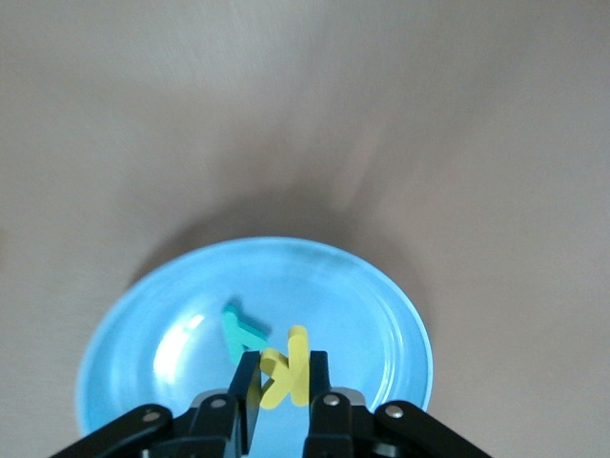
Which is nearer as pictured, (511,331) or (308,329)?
(308,329)

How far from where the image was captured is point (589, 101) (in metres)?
0.21

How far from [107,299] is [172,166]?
82 mm

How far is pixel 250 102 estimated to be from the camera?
0.18 meters

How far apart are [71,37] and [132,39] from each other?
0.03 m

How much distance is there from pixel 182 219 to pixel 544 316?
0.24m

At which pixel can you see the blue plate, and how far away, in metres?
(381, 315), 0.219 metres

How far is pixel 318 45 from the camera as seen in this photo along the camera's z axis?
0.18 meters

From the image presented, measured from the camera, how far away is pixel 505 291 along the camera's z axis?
0.790ft

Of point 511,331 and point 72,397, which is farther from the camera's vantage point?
point 511,331

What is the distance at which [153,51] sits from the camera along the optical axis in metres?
0.17

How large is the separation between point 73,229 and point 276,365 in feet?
0.41

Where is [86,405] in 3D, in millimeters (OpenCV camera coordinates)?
(-117, 91, 193)

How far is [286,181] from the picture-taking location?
0.647ft

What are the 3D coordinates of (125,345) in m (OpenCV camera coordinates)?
(-0.099, 0.061, 0.200)

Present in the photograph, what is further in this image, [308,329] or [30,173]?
[308,329]

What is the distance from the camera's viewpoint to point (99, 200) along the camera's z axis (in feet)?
0.61

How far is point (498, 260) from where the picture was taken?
233 mm
